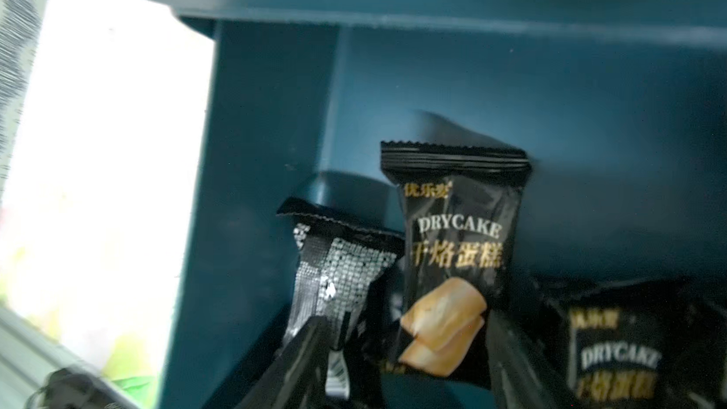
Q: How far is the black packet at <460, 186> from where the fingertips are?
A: The black packet at <460, 186> lies roughly 2.0 inches from the fingertips.
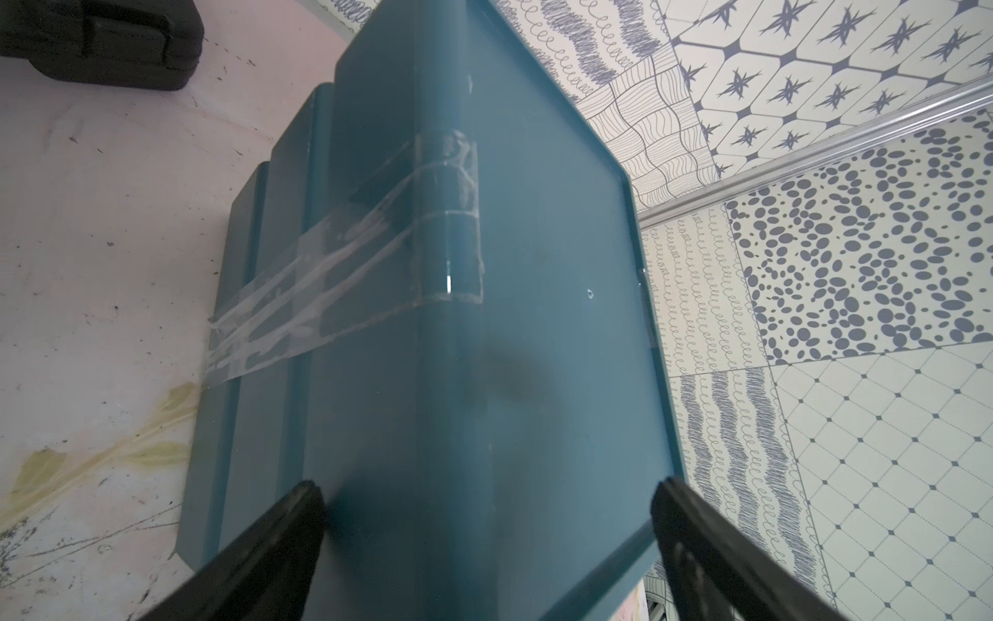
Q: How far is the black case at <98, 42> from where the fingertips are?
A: The black case at <98, 42> lies roughly 11.3 inches from the fingertips.
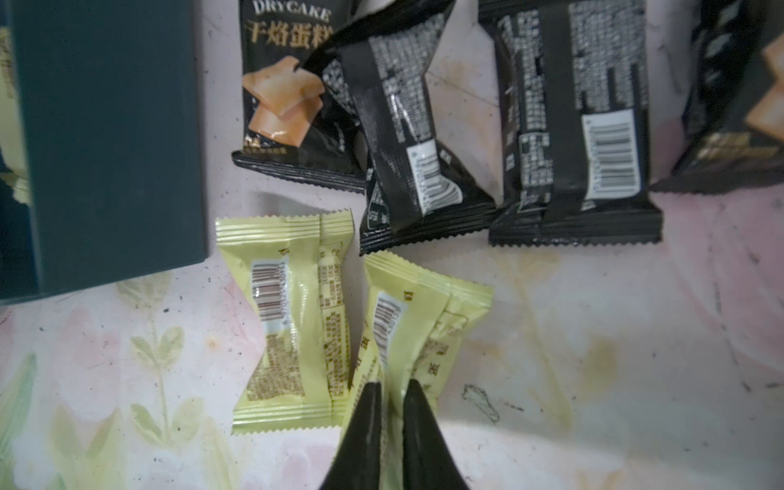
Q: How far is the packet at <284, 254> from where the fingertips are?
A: The packet at <284, 254> lies roughly 2.5 inches from the fingertips.
